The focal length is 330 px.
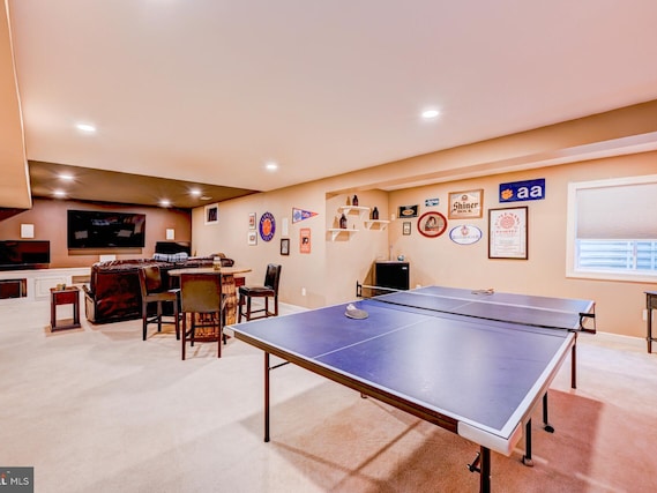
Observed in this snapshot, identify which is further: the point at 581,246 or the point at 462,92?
the point at 581,246

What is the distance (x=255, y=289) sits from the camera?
5001 mm

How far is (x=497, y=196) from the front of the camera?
5261mm

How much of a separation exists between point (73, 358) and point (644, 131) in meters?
5.89

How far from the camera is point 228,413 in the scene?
96.7 inches

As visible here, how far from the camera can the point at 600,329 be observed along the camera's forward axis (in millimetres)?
4458

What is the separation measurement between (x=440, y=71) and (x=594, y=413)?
281cm

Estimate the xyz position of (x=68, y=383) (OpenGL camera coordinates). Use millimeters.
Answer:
(-2381, -1256, -2943)

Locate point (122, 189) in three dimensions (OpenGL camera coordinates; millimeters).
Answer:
(-4381, 1207, -6859)

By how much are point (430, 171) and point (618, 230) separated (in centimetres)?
263

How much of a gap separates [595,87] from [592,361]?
2876 mm

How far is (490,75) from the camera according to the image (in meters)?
2.28

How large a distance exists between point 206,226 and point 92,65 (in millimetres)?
7564

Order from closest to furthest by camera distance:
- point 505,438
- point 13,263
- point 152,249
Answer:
point 505,438 → point 13,263 → point 152,249

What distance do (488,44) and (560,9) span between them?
355mm

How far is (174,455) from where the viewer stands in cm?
198

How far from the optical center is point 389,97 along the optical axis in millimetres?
2617

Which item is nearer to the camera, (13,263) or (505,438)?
(505,438)

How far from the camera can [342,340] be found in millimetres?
1813

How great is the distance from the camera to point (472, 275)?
5550 mm

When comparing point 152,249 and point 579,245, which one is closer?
point 579,245

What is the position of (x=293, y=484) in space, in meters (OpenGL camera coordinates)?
(-0.19, -1.28, -1.76)

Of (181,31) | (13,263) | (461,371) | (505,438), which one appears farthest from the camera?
(13,263)
